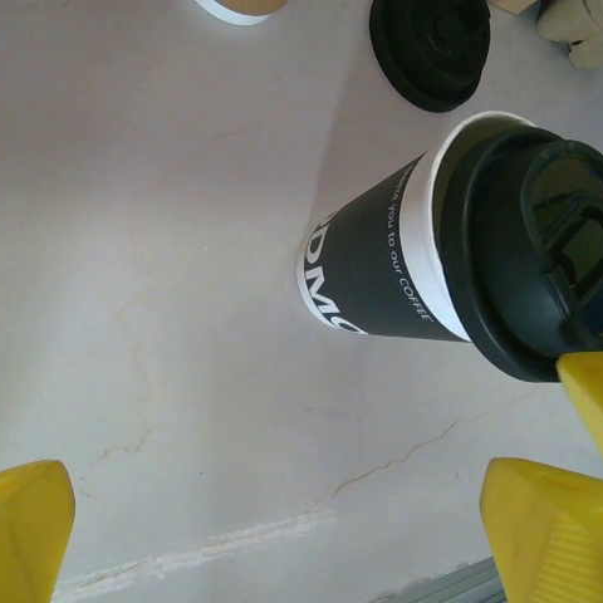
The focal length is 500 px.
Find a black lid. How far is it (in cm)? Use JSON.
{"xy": [431, 43], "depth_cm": 29.5}
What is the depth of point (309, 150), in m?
0.270
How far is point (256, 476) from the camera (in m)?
0.237
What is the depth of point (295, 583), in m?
0.240
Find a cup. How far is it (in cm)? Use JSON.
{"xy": [503, 244], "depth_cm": 14.5}
